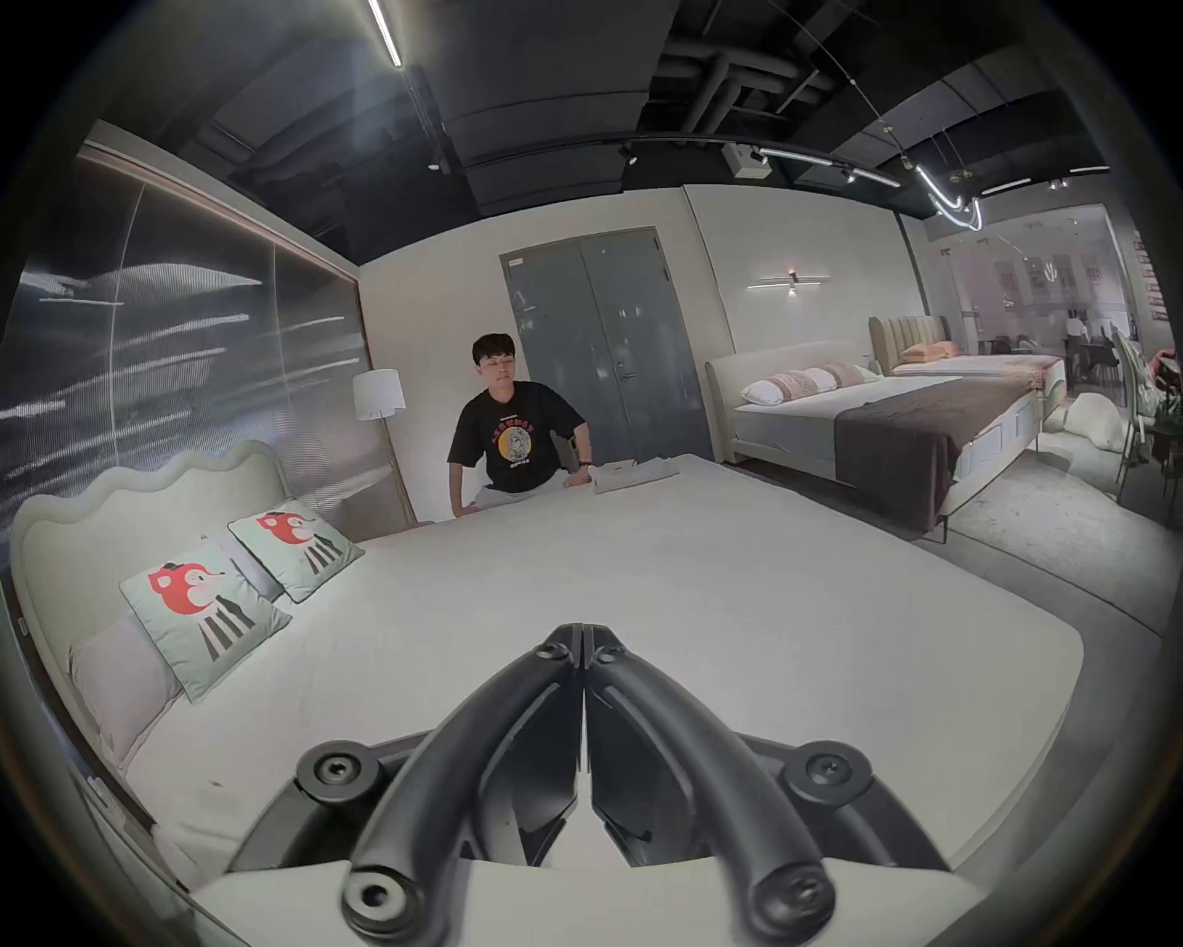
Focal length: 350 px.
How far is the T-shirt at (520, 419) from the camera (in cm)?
168.5
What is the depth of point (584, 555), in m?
0.77
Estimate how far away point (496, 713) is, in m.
0.06
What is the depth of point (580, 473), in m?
1.62
